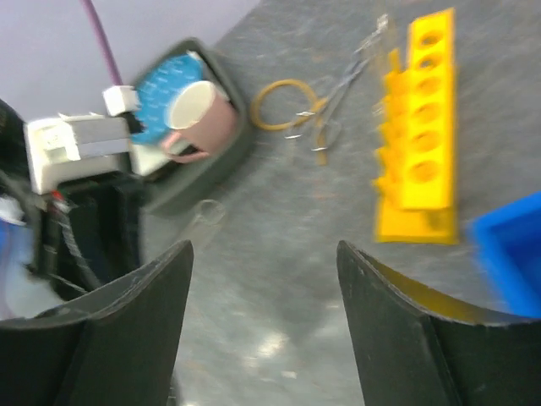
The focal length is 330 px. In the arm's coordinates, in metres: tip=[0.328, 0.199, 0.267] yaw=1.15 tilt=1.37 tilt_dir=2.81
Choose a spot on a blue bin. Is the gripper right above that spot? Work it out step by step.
Blue bin: at (505, 234)
Where the gripper would land: (361, 323)
Gap right in the image ≈ 0.137 m
Gap up in the image ≈ 0.051 m
Image right, in the arm's axes = (cos(yaw), sin(yaw)) = (cos(1.15), sin(1.15)) = (0.408, 0.913)
Image up, in the arm's axes = (-sin(yaw), cos(yaw)) = (-0.913, 0.408)
Move = gap right · image right + gap up · image up = 0.137 · (0.408, 0.913) + 0.051 · (-0.913, 0.408) = (0.009, 0.146) m
New position = tip + move = (0.328, 0.199) + (0.009, 0.146) = (0.337, 0.345) m
Length of the move = √(0.009² + 0.146²) = 0.146 m
Lined up (within 0.02 m)? 0.146 ≥ 0.02, so no
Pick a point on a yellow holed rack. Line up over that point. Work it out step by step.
Yellow holed rack: at (416, 182)
Where the gripper would land: (361, 323)
Gap right in the image ≈ 0.078 m
Gap up in the image ≈ 0.100 m
Image right, in the arm's axes = (cos(yaw), sin(yaw)) = (cos(1.15), sin(1.15)) = (0.408, 0.913)
Image up, in the arm's axes = (-sin(yaw), cos(yaw)) = (-0.913, 0.408)
Move = gap right · image right + gap up · image up = 0.078 · (0.408, 0.913) + 0.100 · (-0.913, 0.408) = (-0.059, 0.112) m
New position = tip + move = (0.328, 0.199) + (-0.059, 0.112) = (0.269, 0.311) m
Length of the move = √((-0.059)² + 0.112²) = 0.127 m
Lined up to begin with (within 0.02 m)? 0.127 ≥ 0.02, so no
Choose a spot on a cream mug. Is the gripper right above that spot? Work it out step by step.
Cream mug: at (201, 117)
Where the gripper would land: (361, 323)
Gap right in the image ≈ -0.157 m
Gap up in the image ≈ 0.257 m
Image right, in the arm's axes = (cos(yaw), sin(yaw)) = (cos(1.15), sin(1.15)) = (0.408, 0.913)
Image up, in the arm's axes = (-sin(yaw), cos(yaw)) = (-0.913, 0.408)
Move = gap right · image right + gap up · image up = -0.157 · (0.408, 0.913) + 0.257 · (-0.913, 0.408) = (-0.299, -0.038) m
New position = tip + move = (0.328, 0.199) + (-0.299, -0.038) = (0.029, 0.161) m
Length of the move = √((-0.299)² + (-0.038)²) = 0.301 m
Lined up (within 0.02 m)? 0.301 ≥ 0.02, so no
